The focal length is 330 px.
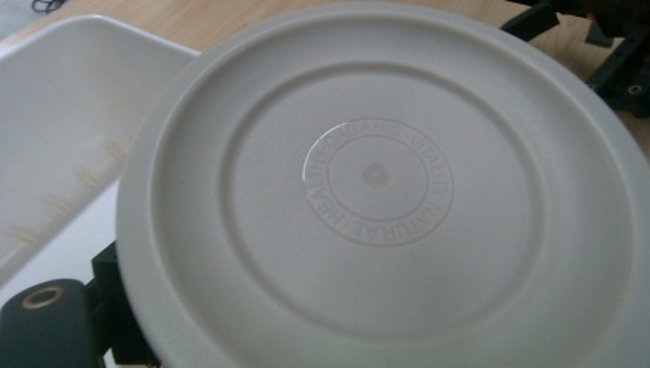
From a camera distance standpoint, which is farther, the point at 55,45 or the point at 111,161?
the point at 111,161

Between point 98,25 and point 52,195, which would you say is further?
point 52,195

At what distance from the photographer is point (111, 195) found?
0.754 ft

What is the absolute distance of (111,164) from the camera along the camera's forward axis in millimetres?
233

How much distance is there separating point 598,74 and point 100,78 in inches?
12.02

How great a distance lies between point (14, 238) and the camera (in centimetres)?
20.0

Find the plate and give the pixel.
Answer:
(384, 190)

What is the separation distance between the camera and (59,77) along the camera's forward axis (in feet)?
0.631

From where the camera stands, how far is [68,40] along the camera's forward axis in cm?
18.7

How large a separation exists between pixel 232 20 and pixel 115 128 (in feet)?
0.585

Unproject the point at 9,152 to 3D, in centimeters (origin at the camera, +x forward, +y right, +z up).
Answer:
(18.5, -17.6, 1.8)

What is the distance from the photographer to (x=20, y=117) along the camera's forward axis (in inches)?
7.22

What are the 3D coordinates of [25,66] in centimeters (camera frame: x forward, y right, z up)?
(17.8, -16.2, 6.3)

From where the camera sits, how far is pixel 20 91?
0.591 ft

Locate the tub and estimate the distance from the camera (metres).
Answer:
(68, 115), 0.203 metres

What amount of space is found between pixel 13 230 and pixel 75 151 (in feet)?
0.190

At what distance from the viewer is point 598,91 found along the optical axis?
0.191 meters

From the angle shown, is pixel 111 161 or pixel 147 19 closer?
pixel 111 161

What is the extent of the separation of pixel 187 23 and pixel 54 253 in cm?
24.9
